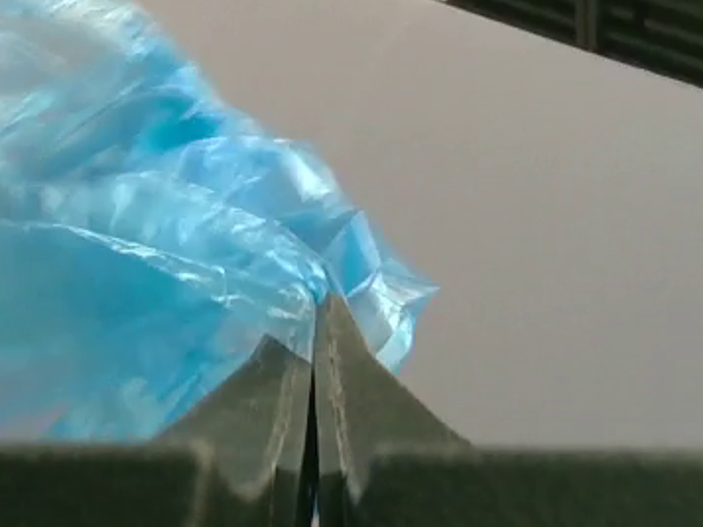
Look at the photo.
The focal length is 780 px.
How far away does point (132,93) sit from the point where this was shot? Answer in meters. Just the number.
0.196
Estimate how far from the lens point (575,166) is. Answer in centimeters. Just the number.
62.7
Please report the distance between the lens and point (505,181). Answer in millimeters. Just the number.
640
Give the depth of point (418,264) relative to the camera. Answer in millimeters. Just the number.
639
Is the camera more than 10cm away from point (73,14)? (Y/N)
Y
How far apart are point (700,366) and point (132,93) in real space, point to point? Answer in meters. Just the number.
0.490
